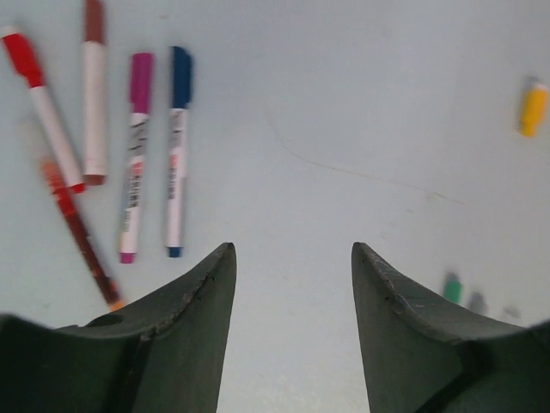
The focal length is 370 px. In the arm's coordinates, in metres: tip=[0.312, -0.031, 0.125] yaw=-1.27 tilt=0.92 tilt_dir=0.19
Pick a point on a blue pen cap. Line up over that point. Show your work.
Blue pen cap: at (182, 58)
Going straight down, the gripper lands at: (273, 236)
Offset right in the picture ≈ -0.062 m
Offset up in the picture ≈ 0.120 m
Picture right, in the arm's axes = (cos(yaw), sin(yaw)) = (cos(-1.27), sin(-1.27)) = (0.296, -0.955)
Picture up, in the arm's axes = (-sin(yaw), cos(yaw)) = (0.955, 0.296)
Move = offset right × picture right + offset up × picture up = -0.062 × (0.296, -0.955) + 0.120 × (0.955, 0.296) = (0.096, 0.095) m
Target = tip + move = (0.312, -0.031) + (0.096, 0.095) = (0.408, 0.064) m
Length of the move = √(0.096² + 0.095²) = 0.135 m
Lined up before moving (within 0.02 m)? 0.135 ≥ 0.02, so no
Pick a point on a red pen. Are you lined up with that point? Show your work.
Red pen: at (17, 46)
Going straight down, the gripper lands at: (273, 236)
Offset right in the picture ≈ -0.163 m
Offset up in the picture ≈ 0.121 m
Picture right, in the arm's axes = (cos(yaw), sin(yaw)) = (cos(-1.27), sin(-1.27)) = (0.296, -0.955)
Picture up, in the arm's axes = (-sin(yaw), cos(yaw)) = (0.955, 0.296)
Move = offset right × picture right + offset up × picture up = -0.163 × (0.296, -0.955) + 0.121 × (0.955, 0.296) = (0.067, 0.191) m
Target = tip + move = (0.312, -0.031) + (0.067, 0.191) = (0.379, 0.160) m
Length of the move = √(0.067² + 0.191²) = 0.202 m
Lined up (within 0.02 m)? 0.202 ≥ 0.02, so no
